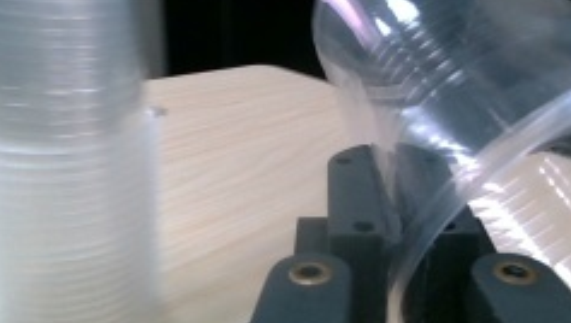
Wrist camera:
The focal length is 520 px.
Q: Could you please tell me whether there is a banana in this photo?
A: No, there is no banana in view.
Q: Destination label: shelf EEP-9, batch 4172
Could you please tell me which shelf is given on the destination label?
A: The label gives shelf EEP-9.
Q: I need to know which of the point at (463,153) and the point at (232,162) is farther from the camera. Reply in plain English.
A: That would be the point at (232,162).
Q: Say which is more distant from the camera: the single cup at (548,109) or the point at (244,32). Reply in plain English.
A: The point at (244,32) is the more distant one.
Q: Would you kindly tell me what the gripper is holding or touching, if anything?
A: The gripper is holding a clear plastic cup by its edge.
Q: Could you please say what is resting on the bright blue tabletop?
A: The tabletop is actually pale wood-coloured.
